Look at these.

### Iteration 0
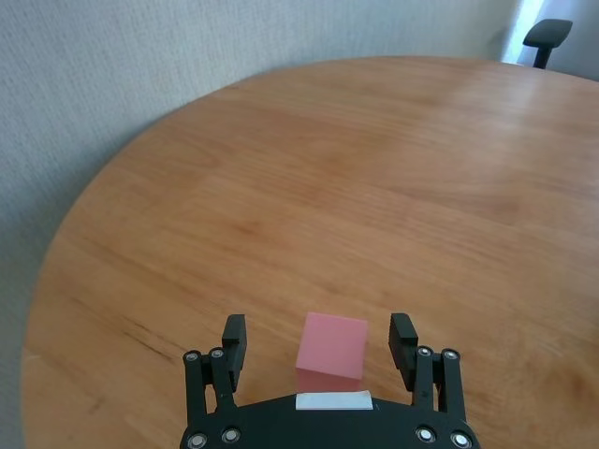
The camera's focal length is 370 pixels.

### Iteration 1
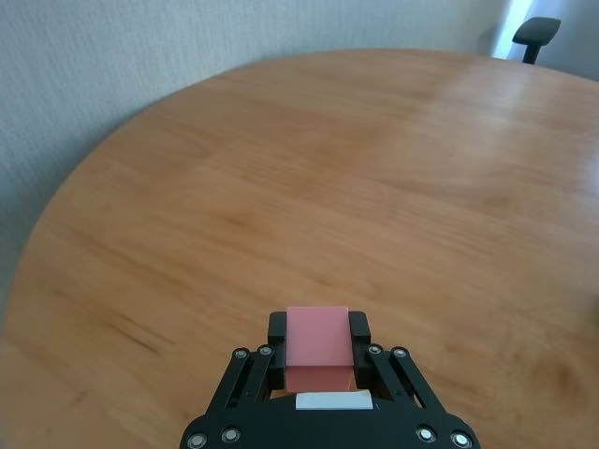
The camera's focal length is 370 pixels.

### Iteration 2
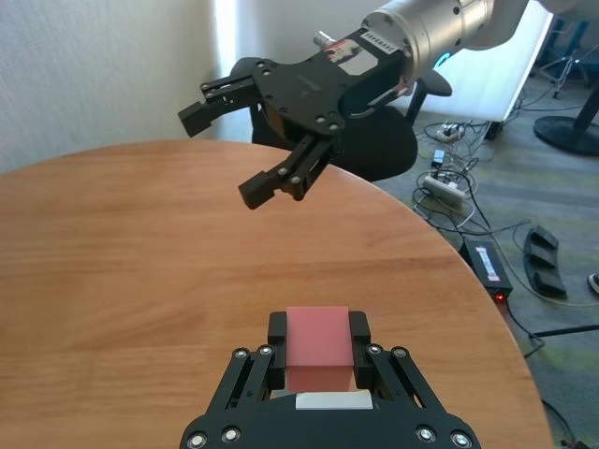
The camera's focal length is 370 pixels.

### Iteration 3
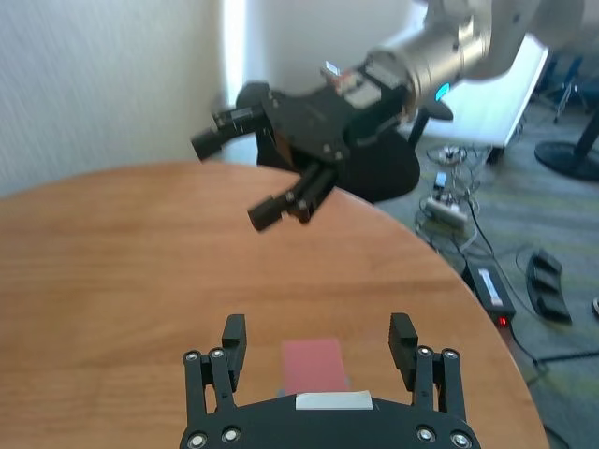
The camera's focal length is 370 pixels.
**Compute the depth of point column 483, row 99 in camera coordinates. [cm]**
Roughly 130.8cm.

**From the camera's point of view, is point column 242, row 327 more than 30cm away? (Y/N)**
N.

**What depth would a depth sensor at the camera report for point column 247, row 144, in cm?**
Roughly 145.8cm.

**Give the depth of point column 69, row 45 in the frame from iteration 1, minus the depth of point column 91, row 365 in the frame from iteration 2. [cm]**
6.0cm.

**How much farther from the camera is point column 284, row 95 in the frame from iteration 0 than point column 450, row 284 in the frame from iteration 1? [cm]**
20.2cm.

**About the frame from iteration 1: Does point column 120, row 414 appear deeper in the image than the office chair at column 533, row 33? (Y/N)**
N.

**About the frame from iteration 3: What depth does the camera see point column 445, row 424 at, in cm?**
Roughly 10.4cm.

